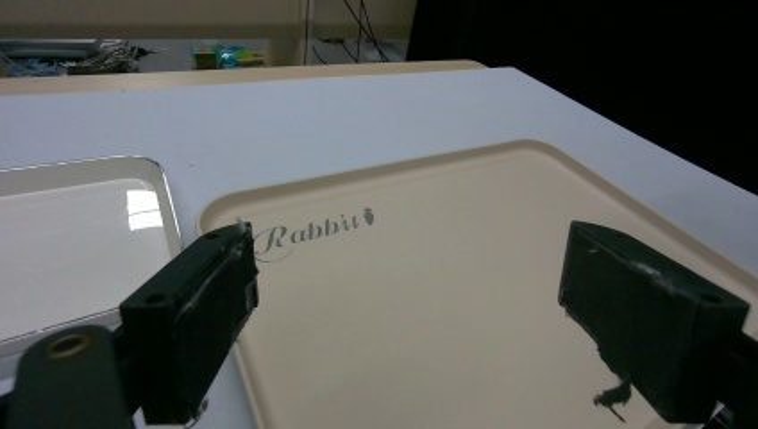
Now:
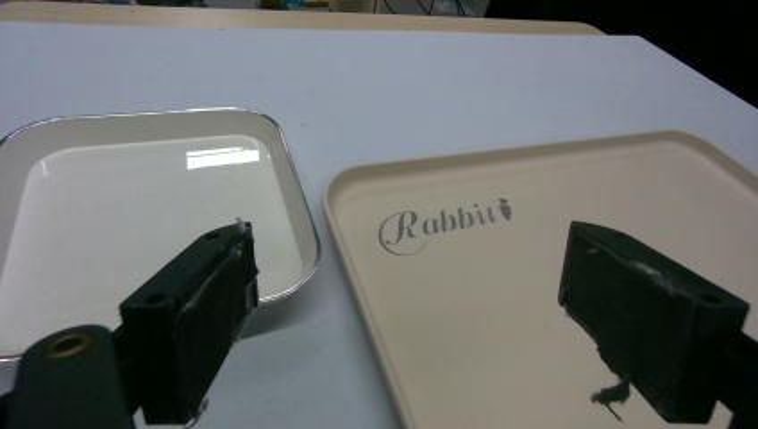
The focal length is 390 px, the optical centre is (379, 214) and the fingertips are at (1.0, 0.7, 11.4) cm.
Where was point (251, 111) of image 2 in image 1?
[135, 156]
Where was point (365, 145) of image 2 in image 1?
[245, 177]
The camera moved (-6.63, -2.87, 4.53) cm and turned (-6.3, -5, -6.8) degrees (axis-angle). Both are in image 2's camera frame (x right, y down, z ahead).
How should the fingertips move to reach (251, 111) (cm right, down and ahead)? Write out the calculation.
Match in image 1: (135, 156)
Lens distortion: small
Without the rotation = (135, 156) rotated by (6.3, 5, 6.8) degrees = (185, 89)
Parallax in x = 185 - 251 = -66 px
Pixels from centre = 185 - 379 = -194 px
Depth = (focal length · move right - pixels from centre · move ahead) / parallax = (390 · (-6.63) - (-194) · 4.53) / (-66) = (-2585.7 - (-878.82)) / (-66) = -1706.88 / (-66) = 25.9 cm
Right of the camera = (x - centre x) · depth / focal length = (251 - 379) · 25.9 / 390 = -8.5 cm
Down from the camera = (y - centre y) · depth / focal length = (111 - 214) · 25.9 / 390 = -6.8 cm
From the fingertips = (right, down, depth) - fingertips = (-8.5, -6.8, 25.9) - (1.0, 0.7, 11.4) = (-9.5, -7.5, 14.5) cm
Between the fingers? no
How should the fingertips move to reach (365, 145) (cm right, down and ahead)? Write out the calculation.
Match in image 1: (245, 177)
Lens distortion: small
Without the rotation = (245, 177) rotated by (6.3, 5, 6.8) degrees = (288, 121)
Parallax in x = 288 - 365 = -77 px
Pixels from centre = 288 - 379 = -91 px
Depth = (focal length · move right - pixels from centre · move ahead) / parallax = (390 · (-6.63) - (-91) · 4.53) / (-77) = (-2585.7 - (-412.23)) / (-77) = -2173.47 / (-77) = 28.2 cm
Right of the camera = (x - centre x) · depth / focal length = (365 - 379) · 28.2 / 390 = -1.0 cm
Down from the camera = (y - centre y) · depth / focal length = (145 - 214) · 28.2 / 390 = -5.0 cm
From the fingertips = (right, down, depth) - fingertips = (-1.0, -5.0, 28.2) - (1.0, 0.7, 11.4) = (-2.0, -5.7, 16.8) cm
Between the fingers? no
